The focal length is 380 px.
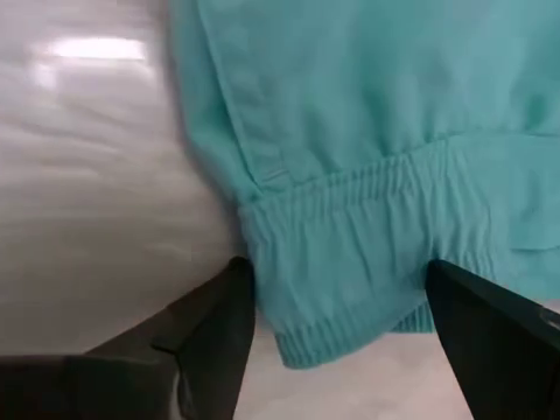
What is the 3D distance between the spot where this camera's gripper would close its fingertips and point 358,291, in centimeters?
0.7

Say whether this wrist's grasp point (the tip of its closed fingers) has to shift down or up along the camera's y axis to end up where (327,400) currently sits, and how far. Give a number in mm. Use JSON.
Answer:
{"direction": "down", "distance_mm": 50}

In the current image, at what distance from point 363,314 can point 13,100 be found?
0.341 ft

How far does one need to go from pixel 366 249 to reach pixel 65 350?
3.34 inches

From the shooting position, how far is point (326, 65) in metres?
0.10

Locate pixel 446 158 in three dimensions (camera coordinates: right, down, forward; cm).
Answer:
(5.3, -1.7, 11.7)

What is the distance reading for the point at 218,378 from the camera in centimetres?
7.6

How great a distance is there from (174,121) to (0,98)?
3.7cm

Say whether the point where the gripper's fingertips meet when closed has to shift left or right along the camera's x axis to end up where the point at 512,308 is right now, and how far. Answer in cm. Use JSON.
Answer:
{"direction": "right", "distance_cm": 2.8}

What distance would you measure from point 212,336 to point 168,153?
0.05m

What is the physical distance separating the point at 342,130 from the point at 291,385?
3.43 inches

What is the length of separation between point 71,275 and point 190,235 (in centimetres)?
3.1

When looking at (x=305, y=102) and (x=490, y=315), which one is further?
(x=305, y=102)

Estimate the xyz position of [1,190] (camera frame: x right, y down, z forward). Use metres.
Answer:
(-0.063, -0.004, 0.090)

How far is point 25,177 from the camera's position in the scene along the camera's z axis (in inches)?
3.61

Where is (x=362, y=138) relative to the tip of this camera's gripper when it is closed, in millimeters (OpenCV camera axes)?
(6, -41, 0)

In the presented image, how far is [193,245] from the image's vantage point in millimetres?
111

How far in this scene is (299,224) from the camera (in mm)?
105

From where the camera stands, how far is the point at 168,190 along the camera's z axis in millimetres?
106

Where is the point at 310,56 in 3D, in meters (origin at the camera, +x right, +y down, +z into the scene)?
(0.008, -0.041, 0.102)

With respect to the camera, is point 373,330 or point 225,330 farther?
point 373,330

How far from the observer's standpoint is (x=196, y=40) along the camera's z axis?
9.7cm

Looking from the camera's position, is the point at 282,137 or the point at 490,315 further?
the point at 282,137

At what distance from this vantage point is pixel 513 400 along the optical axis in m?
0.07

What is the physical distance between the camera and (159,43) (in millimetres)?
101
